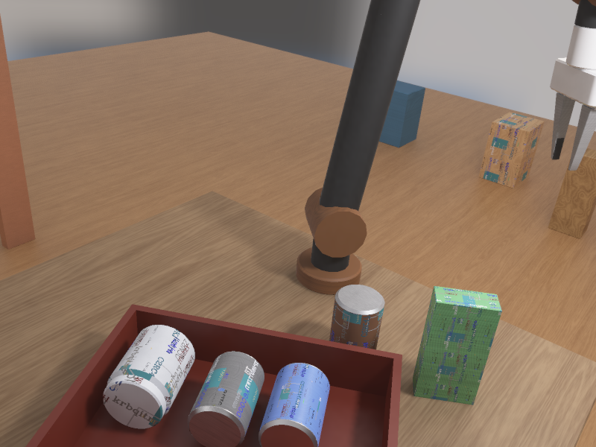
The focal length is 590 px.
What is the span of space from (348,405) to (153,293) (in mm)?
400

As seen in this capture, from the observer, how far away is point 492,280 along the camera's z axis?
2.517 meters

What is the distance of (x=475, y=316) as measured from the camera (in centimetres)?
77.9

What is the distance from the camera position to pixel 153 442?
746mm

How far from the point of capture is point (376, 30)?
87.5 centimetres

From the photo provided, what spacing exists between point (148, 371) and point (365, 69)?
0.538 meters

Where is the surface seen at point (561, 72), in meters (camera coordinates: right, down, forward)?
(0.456, -0.261, 1.020)

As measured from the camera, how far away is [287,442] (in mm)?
712

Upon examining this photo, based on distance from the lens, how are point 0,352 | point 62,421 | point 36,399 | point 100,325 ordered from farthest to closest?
point 100,325, point 0,352, point 36,399, point 62,421

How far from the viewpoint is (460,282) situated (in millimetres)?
2482

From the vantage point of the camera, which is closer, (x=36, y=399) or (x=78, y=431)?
(x=78, y=431)

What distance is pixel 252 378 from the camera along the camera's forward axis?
0.772m

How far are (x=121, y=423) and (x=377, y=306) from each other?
0.383 meters

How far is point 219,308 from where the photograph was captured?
3.285 ft

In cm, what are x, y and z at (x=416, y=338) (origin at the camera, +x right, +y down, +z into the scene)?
(19.5, 19.0, 97.3)

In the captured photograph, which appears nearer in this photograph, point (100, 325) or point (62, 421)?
point (62, 421)

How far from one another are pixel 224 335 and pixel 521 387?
45.5 cm

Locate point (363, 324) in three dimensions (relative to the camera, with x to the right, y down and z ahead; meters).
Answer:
(0.094, 0.146, 0.853)

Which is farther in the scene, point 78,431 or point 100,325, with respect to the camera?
point 100,325

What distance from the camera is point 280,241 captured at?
1216mm

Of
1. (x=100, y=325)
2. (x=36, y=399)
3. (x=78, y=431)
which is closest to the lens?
(x=78, y=431)

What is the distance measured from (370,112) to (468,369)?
41.2cm

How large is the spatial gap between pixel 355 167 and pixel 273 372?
1.156ft
